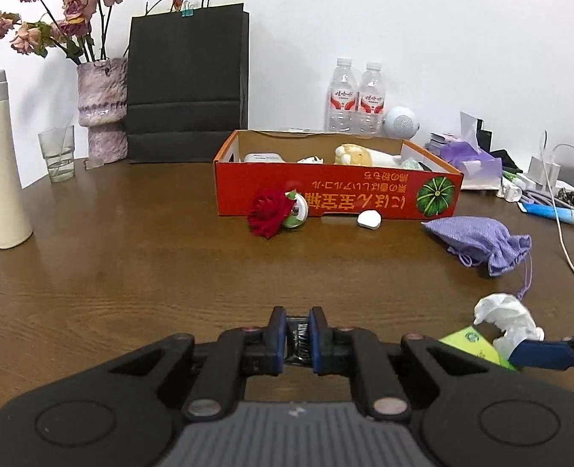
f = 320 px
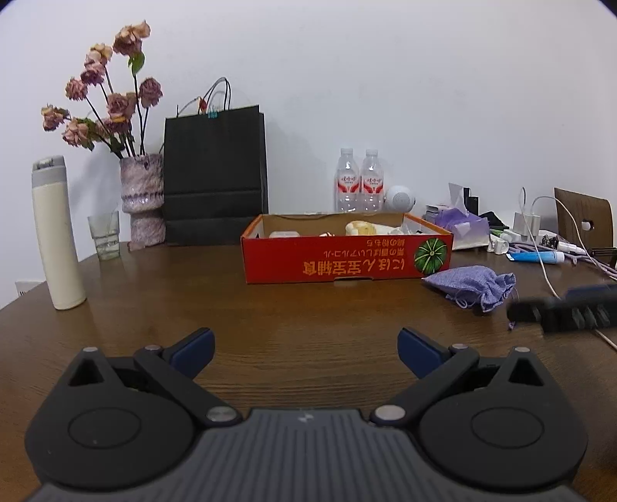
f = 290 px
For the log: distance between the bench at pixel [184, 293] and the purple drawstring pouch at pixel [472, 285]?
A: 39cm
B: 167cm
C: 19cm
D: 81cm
A
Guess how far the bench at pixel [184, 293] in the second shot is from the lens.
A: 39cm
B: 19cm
A
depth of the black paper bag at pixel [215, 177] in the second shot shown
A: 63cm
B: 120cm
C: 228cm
A
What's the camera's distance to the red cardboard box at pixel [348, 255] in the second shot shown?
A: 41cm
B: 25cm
A
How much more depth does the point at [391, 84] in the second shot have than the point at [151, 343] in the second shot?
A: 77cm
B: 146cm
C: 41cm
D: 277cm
C
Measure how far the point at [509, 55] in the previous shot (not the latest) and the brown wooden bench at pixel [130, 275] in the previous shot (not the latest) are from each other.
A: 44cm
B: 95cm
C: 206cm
B
